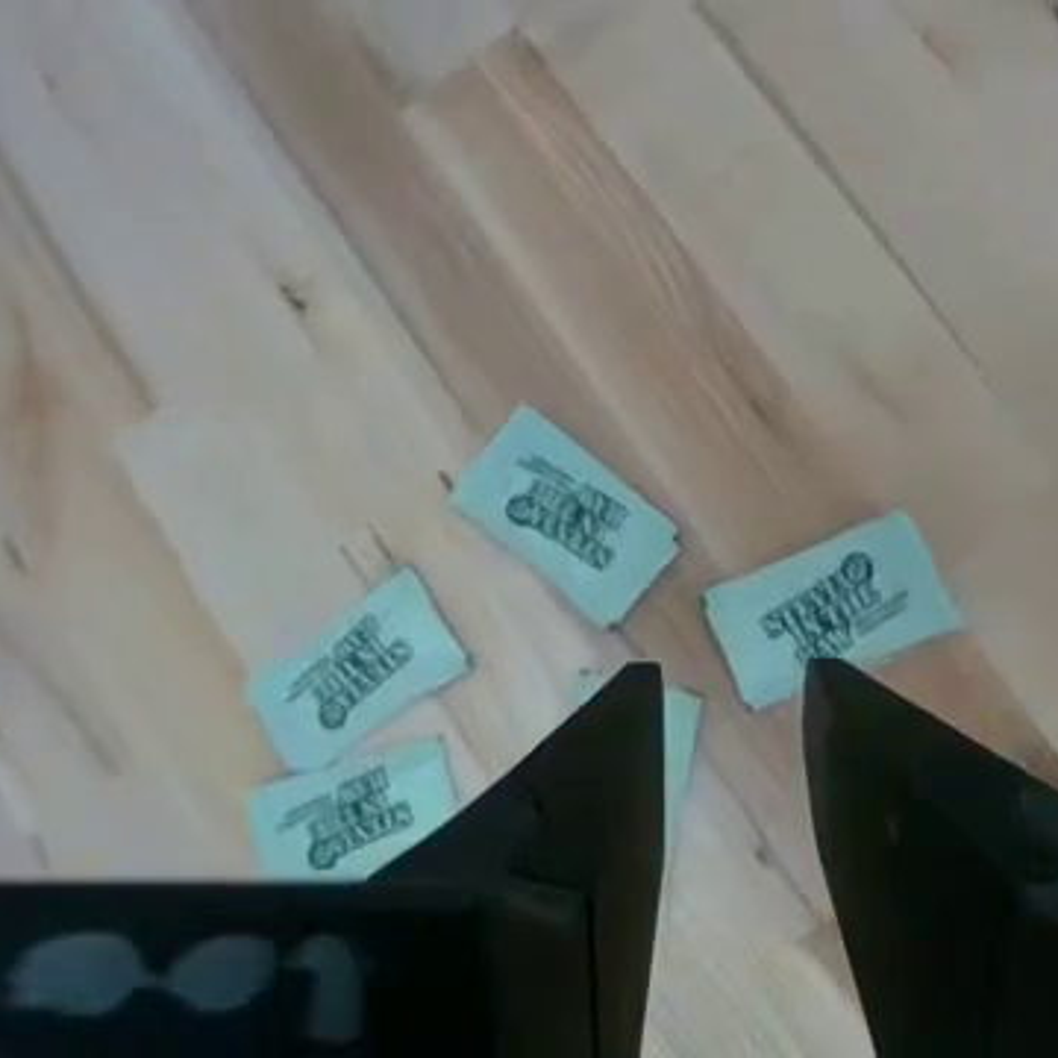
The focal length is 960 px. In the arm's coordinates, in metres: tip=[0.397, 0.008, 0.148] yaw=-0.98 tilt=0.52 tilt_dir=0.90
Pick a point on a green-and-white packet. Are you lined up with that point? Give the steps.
Green-and-white packet: at (548, 501)
Where the gripper would land: (794, 688)
Offset right in the image ≈ -0.067 m
Offset up in the image ≈ 0.052 m
Image right, in the arm's axes = (cos(yaw), sin(yaw)) = (cos(-0.98), sin(-0.98)) = (0.557, -0.830)
Image up, in the arm's axes = (-sin(yaw), cos(yaw)) = (0.830, 0.557)
Move = offset right * image right + offset up * image up = -0.067 * (0.557, -0.830) + 0.052 * (0.830, 0.557) = (0.006, 0.085) m
New position = tip + move = (0.397, 0.008) + (0.006, 0.085) = (0.403, 0.093) m
Distance to move = sqrt(0.006^2 + 0.085^2) = 0.085 m
Lined up (within 0.02 m)? 0.085 >= 0.02, so no
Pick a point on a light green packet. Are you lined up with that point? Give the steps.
Light green packet: at (847, 601)
Where the gripper would land: (794, 688)
Offset right in the image ≈ 0.014 m
Offset up in the image ≈ 0.023 m
Image right, in the arm's axes = (cos(yaw), sin(yaw)) = (cos(-0.98), sin(-0.98)) = (0.557, -0.830)
Image up, in the arm's axes = (-sin(yaw), cos(yaw)) = (0.830, 0.557)
Move = offset right * image right + offset up * image up = 0.014 * (0.557, -0.830) + 0.023 * (0.830, 0.557) = (0.027, 0.001) m
New position = tip + move = (0.397, 0.008) + (0.027, 0.001) = (0.424, 0.009) m
Distance to move = sqrt(0.027^2 + 0.001^2) = 0.027 m
Lined up (within 0.02 m)? 0.027 >= 0.02, so no
